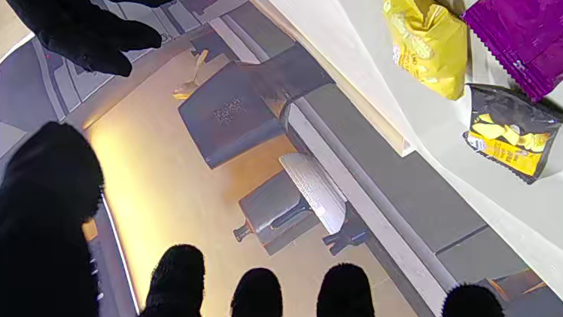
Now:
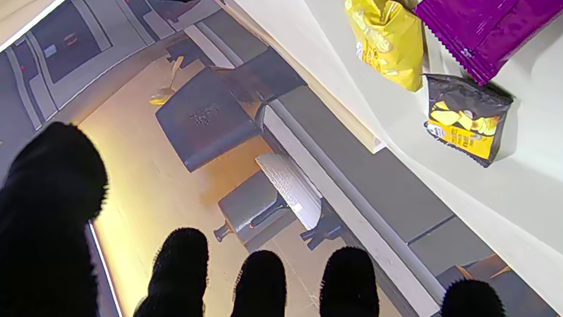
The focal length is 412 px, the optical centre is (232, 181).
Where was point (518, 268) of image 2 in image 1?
[554, 285]
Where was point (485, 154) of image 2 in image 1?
[530, 171]
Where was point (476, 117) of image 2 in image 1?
[523, 132]
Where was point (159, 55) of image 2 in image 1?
[183, 48]
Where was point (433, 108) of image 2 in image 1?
[476, 120]
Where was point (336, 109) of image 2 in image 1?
[365, 109]
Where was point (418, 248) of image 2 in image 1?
[446, 258]
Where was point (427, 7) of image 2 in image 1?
[478, 13]
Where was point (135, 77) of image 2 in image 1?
[158, 70]
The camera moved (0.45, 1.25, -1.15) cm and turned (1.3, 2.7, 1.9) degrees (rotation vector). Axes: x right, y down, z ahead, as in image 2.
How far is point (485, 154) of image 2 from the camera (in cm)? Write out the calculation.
In image 1: (530, 171)
Lens distortion: small
With the camera's turn undone = (530, 171) rotated by (-1.3, -2.7, -1.9) degrees = (501, 171)
Parallax in y = 171 - 154 = 17 px
Pixels from centre = 171 - 181 = -10 px
Depth = (focal length * move down - pixels from centre * move ahead) / parallax = (412 * 1.25 - (-10) * (-1.15)) / 17 = (515 - 11.5) / 17 = 503.5 / 17 = 29.6 cm
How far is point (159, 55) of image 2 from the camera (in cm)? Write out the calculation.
In image 1: (183, 48)
Lens distortion: small
With the camera's turn undone = (183, 48) rotated by (-1.3, -2.7, -1.9) degrees = (159, 59)
Parallax in y = 59 - 55 = 4 px, too small to triangulate
Depth ~ 84.4 cm
